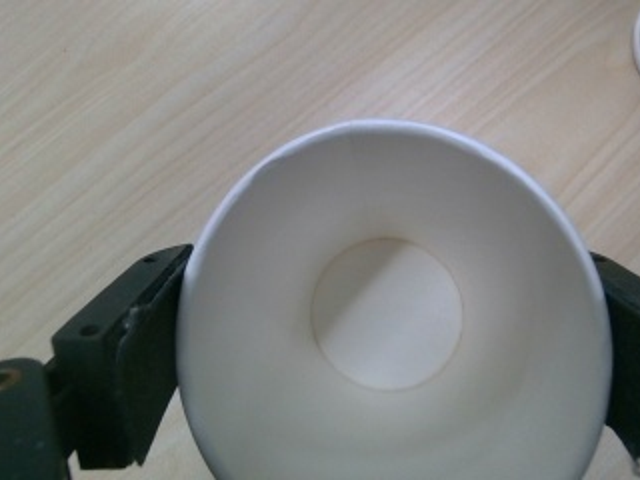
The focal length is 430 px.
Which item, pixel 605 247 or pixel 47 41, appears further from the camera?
pixel 47 41

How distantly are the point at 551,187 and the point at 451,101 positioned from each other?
55 mm

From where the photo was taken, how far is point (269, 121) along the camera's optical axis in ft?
0.634

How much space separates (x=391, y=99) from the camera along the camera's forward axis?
0.190m

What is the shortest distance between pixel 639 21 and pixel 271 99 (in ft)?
0.532

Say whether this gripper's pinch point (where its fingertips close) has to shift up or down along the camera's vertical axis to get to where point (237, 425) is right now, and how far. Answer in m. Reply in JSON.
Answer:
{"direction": "down", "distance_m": 0.029}

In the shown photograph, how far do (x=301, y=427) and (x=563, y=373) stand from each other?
0.053m

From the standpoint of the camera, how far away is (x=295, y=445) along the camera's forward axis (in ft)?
0.290

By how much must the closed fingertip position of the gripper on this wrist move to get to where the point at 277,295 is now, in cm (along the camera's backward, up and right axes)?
(0.5, -0.7, -2.2)

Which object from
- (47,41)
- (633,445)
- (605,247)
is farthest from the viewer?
(47,41)

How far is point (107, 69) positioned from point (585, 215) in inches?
8.80

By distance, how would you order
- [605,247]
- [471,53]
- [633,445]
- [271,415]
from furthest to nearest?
[471,53] > [605,247] > [271,415] > [633,445]

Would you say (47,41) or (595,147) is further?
(47,41)

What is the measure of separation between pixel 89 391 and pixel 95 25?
214 millimetres

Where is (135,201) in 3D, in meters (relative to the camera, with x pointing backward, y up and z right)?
(-0.192, 0.017, -0.082)

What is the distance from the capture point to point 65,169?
0.198 metres

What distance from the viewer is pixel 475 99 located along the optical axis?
186 mm

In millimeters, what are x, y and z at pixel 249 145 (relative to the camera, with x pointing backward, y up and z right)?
(-192, 42, -31)

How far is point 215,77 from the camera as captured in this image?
20.1 cm

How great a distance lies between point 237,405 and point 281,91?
149 millimetres

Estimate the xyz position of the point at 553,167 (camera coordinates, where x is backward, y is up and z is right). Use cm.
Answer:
(-17.6, 3.0, 9.6)

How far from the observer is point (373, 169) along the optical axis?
9.3cm

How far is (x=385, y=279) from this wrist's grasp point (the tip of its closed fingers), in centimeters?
1.7

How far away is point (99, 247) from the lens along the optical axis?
0.188m

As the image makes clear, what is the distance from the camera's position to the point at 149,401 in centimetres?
7.0

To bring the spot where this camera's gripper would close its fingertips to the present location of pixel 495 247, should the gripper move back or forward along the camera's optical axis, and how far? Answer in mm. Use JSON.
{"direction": "back", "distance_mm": 19}
